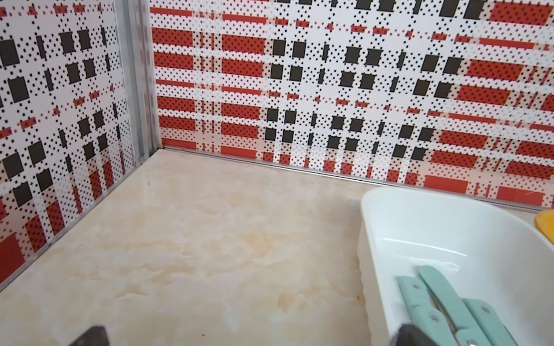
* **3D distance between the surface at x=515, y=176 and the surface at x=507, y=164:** 2.7 cm.
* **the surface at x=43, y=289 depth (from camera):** 24.7 cm.
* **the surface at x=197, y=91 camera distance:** 49.8 cm.
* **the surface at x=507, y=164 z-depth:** 51.7 cm.
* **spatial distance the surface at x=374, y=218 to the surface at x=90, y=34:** 42.2 cm.
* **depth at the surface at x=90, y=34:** 37.2 cm.
